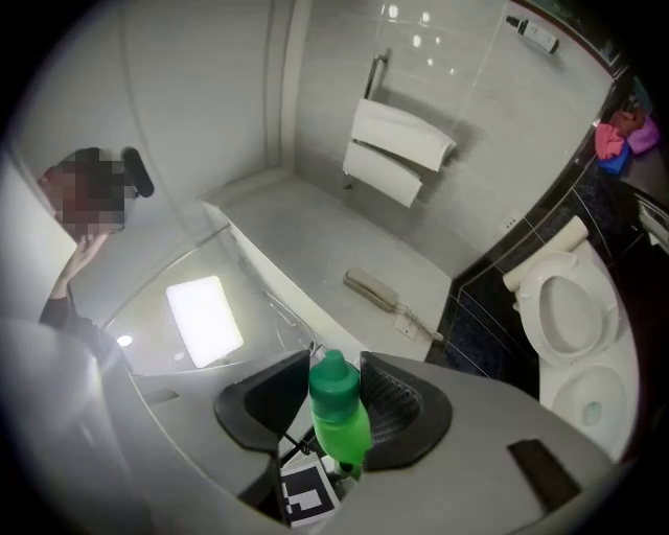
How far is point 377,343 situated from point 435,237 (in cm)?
55.3

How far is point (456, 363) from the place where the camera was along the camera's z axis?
0.497m

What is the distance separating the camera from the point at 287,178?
97.9cm

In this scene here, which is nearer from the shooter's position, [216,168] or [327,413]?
[327,413]

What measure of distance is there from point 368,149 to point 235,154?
70.6cm

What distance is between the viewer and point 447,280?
2.383ft

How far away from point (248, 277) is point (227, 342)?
1.851 feet

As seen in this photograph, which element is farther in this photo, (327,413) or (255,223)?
(255,223)

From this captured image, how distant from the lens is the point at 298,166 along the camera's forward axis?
96.0cm

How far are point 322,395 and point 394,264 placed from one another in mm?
691

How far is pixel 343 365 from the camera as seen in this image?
0.096 m

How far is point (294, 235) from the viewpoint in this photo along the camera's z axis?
70.1 centimetres

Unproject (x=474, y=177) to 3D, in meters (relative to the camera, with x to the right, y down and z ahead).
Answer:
(0.509, -0.343, 0.427)

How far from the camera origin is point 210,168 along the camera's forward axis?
60.6 cm

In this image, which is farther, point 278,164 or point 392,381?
point 278,164

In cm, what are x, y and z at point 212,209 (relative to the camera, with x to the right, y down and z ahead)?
(-69.1, -33.3, 71.6)

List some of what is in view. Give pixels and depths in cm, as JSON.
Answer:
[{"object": "darker green cap", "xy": [332, 379], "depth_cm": 9.3}]

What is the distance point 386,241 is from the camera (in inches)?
31.04
